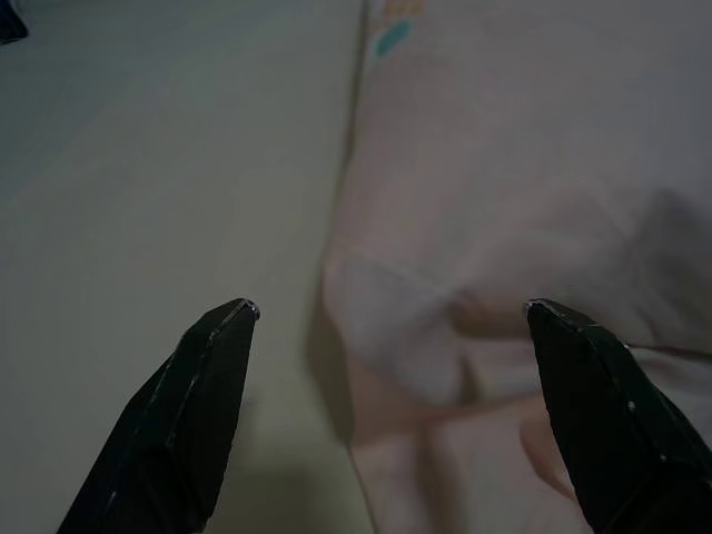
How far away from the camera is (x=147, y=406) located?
7.1 cm

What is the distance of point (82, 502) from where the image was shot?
6.1 cm

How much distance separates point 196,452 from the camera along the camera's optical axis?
73mm

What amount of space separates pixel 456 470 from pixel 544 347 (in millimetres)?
84

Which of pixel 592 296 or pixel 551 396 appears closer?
pixel 551 396

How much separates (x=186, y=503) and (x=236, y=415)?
22mm

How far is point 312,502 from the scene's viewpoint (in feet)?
0.582

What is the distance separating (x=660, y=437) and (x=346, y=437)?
0.140 m

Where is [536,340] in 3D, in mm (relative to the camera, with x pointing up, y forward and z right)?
(-17, 106, 41)

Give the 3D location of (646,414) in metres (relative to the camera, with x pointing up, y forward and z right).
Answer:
(-0.023, 0.071, 0.045)

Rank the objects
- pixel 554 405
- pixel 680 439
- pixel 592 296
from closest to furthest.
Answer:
1. pixel 680 439
2. pixel 554 405
3. pixel 592 296

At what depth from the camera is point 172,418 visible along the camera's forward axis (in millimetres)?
69

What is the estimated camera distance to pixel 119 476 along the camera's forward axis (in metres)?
0.062

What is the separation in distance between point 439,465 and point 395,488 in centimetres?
2.0

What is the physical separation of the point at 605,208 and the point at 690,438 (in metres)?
0.092

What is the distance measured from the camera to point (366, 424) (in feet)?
0.606

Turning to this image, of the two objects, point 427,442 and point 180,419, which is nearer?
point 180,419

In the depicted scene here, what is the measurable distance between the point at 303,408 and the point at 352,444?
0.027m

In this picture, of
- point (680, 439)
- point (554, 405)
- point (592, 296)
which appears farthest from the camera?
point (592, 296)

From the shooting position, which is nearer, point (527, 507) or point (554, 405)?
point (554, 405)

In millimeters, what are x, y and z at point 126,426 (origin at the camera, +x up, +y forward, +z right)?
(-25, 70, -36)

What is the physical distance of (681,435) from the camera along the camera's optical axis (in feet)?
0.222

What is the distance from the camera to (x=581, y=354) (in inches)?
3.40
